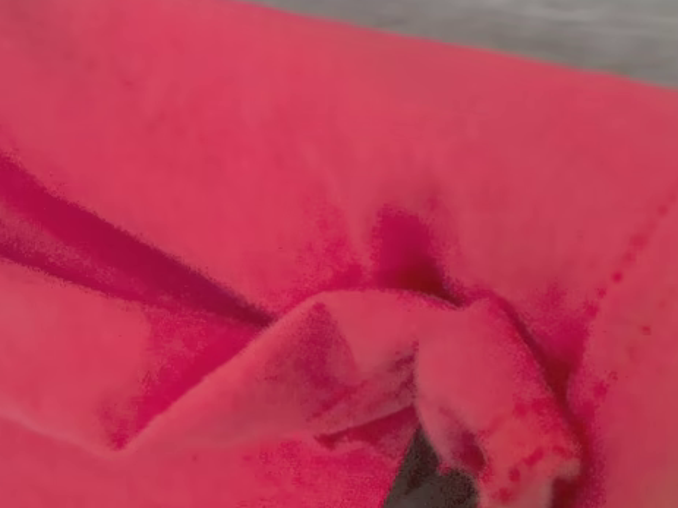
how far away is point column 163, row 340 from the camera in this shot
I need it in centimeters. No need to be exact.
13 cm from the camera.

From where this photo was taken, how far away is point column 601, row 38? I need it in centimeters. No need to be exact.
Its depth is about 10 cm.

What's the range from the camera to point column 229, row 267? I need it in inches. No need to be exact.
Depth: 5 in.

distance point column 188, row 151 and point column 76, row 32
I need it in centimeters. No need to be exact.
roughly 3 cm

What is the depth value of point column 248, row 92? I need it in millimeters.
It's 117 mm away.

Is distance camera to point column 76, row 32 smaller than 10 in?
yes

